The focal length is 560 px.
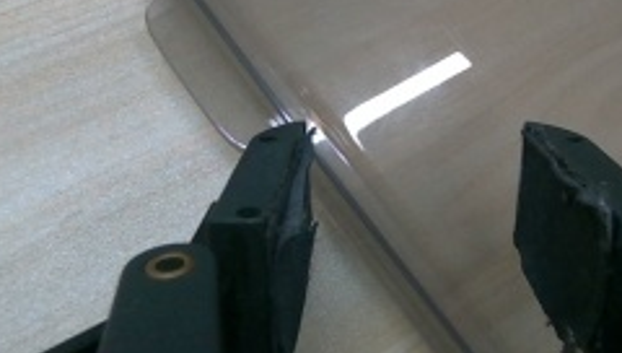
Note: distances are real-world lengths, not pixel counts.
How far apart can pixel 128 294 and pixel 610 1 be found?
157 millimetres

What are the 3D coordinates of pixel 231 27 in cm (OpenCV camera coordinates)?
(-1.6, -3.1, 11.8)

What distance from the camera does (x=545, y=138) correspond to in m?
0.084

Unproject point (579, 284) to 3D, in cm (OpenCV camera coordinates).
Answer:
(3.5, 1.4, 7.2)

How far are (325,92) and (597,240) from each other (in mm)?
63

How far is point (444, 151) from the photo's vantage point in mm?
111

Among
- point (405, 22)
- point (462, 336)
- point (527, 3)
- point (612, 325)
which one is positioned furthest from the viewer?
point (527, 3)

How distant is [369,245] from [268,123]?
3.0 cm

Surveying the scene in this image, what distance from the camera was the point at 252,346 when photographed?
0.245 feet

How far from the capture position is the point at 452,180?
0.357 ft

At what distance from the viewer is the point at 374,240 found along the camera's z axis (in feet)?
0.337

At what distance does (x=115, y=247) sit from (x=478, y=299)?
0.076 meters

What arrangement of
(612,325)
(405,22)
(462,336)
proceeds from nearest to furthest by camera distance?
(612,325), (462,336), (405,22)

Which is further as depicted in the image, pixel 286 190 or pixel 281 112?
pixel 281 112

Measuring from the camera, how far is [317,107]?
11.3cm

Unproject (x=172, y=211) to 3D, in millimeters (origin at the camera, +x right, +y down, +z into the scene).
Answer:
(-30, 7, 130)

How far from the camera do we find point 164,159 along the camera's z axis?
5.20 inches

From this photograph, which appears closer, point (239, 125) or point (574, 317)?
point (574, 317)

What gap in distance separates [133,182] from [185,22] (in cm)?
4.1

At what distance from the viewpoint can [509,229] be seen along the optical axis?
0.106 m

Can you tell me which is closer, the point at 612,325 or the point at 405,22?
the point at 612,325

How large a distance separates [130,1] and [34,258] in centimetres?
6.5

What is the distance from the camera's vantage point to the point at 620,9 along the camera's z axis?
6.14 inches
